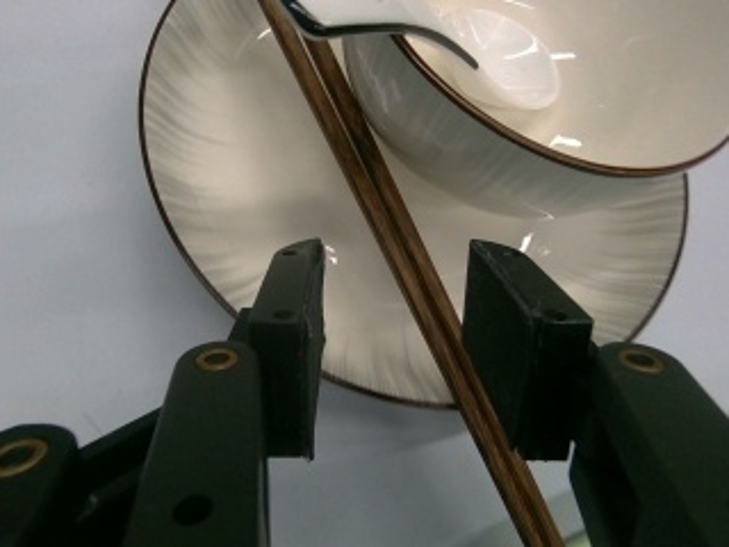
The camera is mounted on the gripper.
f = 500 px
Does the chopsticks at 381,217 appear deeper in the image than the spot at 42,90?
Answer: Nope.
What's the distance from my viewpoint to the spot at 199,324, in cm? Digits only.
Answer: 15.6
Can you tell if the spot at 103,418 is closer to the camera than the spot at 110,103?
Answer: Yep.
Which is nearer to the camera, would you say: the spot at 531,502 or the spot at 108,279?
Answer: spot at 531,502
How far off is the spot at 165,320 from whoever took this picture, in cm? Digits only.
Answer: 15.5
